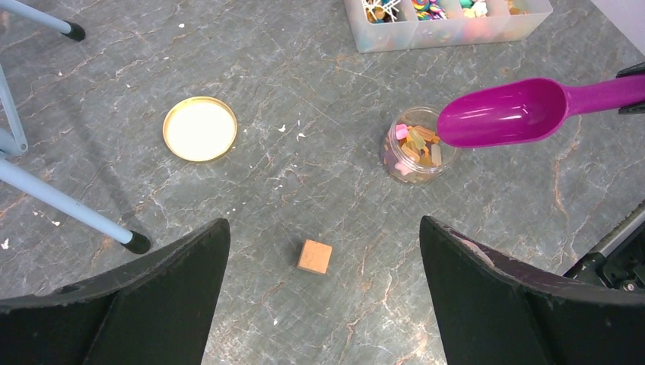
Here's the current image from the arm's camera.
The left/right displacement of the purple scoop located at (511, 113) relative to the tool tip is 0.18 m right.
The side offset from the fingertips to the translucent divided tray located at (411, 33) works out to 0.12 m right.
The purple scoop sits 0.32 m from the camera.
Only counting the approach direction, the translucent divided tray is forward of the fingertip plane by 0.36 m.
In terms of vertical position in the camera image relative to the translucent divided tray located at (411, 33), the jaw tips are further down.
